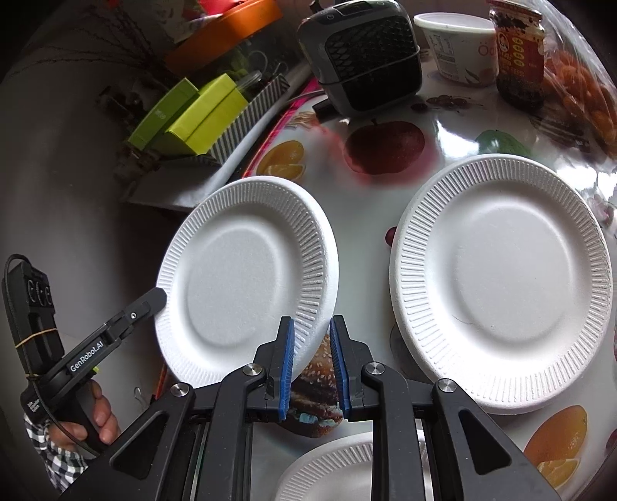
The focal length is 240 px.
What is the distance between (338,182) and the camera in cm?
20.9

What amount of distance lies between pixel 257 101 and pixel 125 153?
646 mm

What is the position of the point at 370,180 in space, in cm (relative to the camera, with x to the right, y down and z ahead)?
(5.5, -7.1, 19.3)

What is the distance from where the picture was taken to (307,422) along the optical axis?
0.463 ft

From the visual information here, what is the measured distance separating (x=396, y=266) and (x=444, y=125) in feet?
0.538

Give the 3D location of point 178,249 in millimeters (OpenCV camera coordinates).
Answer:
(-124, -12, 205)

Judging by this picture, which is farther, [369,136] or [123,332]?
[369,136]

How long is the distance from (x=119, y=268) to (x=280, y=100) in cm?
86.9

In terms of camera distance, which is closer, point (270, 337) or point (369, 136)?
point (270, 337)

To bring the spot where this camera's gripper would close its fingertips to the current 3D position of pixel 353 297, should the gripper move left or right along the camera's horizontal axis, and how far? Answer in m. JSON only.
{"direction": "right", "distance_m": 0.031}

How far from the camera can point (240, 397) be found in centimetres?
6.5

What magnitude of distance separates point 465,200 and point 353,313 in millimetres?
116

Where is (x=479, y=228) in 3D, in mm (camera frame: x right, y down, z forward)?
(117, -23, 130)

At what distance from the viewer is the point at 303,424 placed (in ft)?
0.464

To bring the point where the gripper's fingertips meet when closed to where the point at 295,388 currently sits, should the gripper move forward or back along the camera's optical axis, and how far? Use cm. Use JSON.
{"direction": "forward", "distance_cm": 2.6}

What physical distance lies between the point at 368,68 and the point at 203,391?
0.267 metres

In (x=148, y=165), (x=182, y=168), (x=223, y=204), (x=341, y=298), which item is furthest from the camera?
(x=148, y=165)

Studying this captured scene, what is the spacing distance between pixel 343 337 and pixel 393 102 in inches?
9.76

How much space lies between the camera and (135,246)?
798 mm

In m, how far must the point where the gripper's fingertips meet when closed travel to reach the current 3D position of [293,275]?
0.037

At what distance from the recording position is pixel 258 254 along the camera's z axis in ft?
0.566

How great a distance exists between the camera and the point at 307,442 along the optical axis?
0.440 feet

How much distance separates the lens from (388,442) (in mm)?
46

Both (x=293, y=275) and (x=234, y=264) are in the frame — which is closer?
(x=293, y=275)

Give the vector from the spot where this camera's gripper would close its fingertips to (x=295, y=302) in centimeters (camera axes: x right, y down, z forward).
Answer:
(-0.9, -1.2, 1.5)

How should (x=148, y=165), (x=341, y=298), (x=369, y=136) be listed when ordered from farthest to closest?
(x=148, y=165), (x=369, y=136), (x=341, y=298)

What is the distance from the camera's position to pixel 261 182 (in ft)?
0.571
